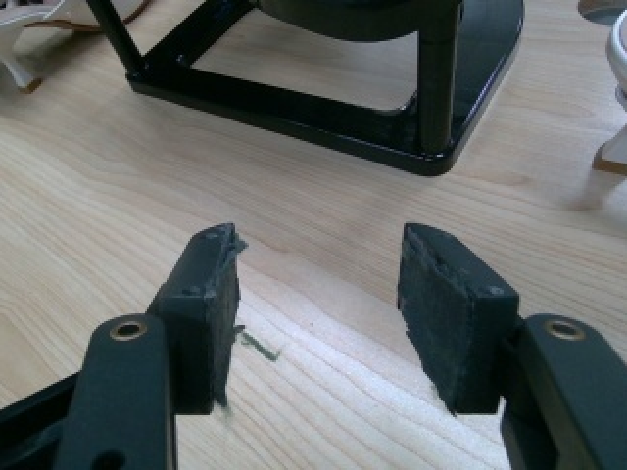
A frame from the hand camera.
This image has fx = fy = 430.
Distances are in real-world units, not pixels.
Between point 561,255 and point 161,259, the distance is 20.2 cm.
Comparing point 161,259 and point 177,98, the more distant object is point 177,98.
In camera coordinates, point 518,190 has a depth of 22.1 cm.
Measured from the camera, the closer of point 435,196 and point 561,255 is point 561,255.
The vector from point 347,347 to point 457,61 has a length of 18.8 cm.
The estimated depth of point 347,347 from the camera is 19.1 cm.
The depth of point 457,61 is 26.6 cm.
